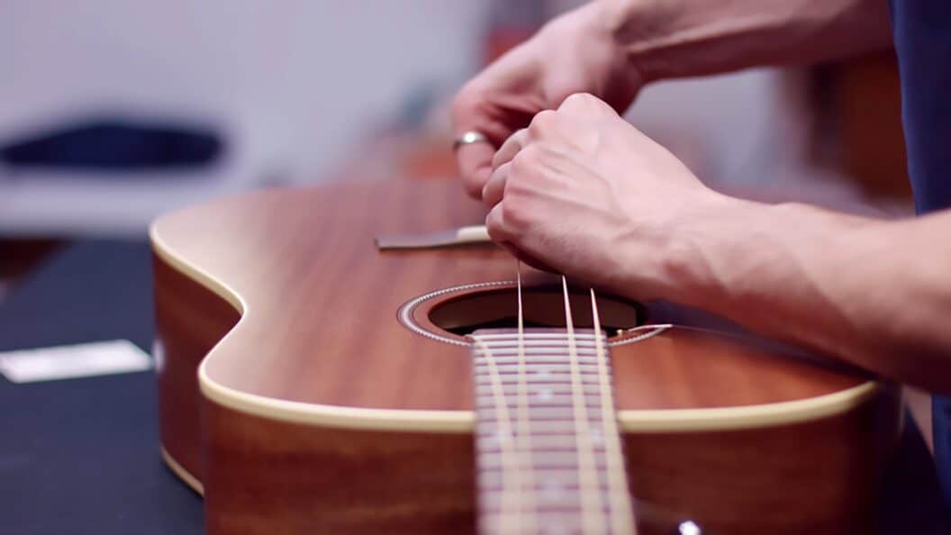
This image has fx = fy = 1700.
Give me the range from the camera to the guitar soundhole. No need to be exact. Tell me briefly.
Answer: Around 0.79 m.
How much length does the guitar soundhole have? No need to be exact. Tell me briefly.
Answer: I'd say 0.10 m.
